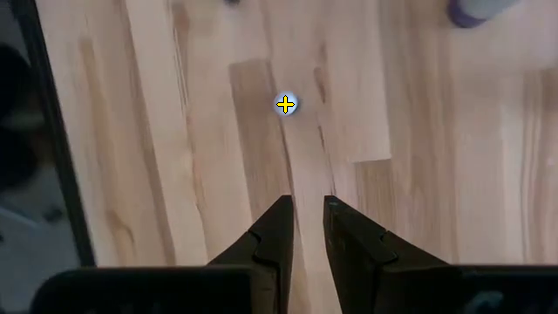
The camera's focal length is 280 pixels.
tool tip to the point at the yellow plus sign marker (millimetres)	117
